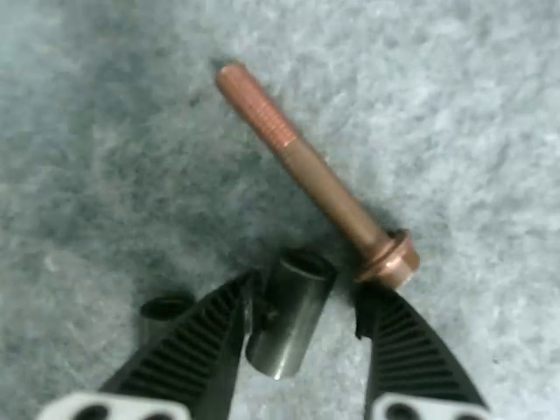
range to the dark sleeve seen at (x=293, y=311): 11.4 centimetres
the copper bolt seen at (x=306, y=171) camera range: 12.0 centimetres
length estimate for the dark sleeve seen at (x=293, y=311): 3.9 centimetres
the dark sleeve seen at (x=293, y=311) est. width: 1.7 centimetres
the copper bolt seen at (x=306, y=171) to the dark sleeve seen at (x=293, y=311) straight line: 4.2 centimetres
